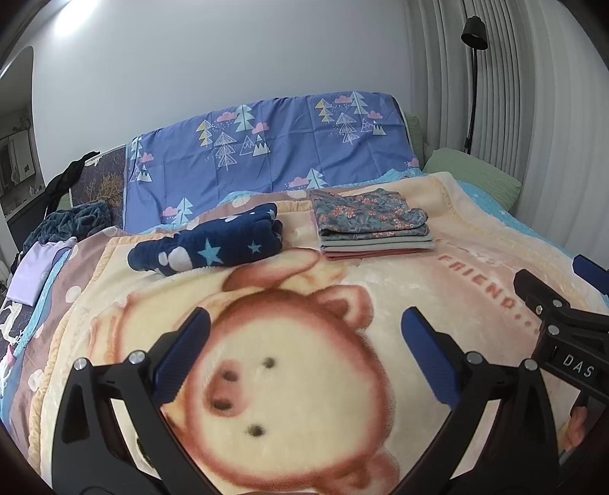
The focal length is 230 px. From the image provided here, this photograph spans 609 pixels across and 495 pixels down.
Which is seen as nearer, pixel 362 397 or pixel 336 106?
pixel 362 397

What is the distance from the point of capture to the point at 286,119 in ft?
3.371

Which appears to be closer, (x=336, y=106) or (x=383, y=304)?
(x=383, y=304)

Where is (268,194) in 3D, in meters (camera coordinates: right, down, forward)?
(-0.120, -0.164, 0.802)

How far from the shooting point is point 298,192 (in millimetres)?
822

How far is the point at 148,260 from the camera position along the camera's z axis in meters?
0.444

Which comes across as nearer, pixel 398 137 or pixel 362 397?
pixel 362 397

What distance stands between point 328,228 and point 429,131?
1402mm

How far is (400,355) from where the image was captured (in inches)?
9.63

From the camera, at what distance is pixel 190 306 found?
0.351m

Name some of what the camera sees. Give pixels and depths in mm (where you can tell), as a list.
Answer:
- pig-print blanket (305,380): 241 mm
- lilac cloth (34,273)
- blue tree-print sheet (266,151): 1024 mm

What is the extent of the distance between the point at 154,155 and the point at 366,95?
46.77 inches

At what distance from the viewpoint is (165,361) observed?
0.062 metres

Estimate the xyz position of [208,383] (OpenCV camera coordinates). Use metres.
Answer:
(-0.122, 0.184, 0.238)

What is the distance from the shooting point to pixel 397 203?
1.662 ft

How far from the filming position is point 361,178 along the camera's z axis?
105.7 cm

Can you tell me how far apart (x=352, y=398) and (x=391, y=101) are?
140.9cm

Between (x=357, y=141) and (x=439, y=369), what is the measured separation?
3.867ft
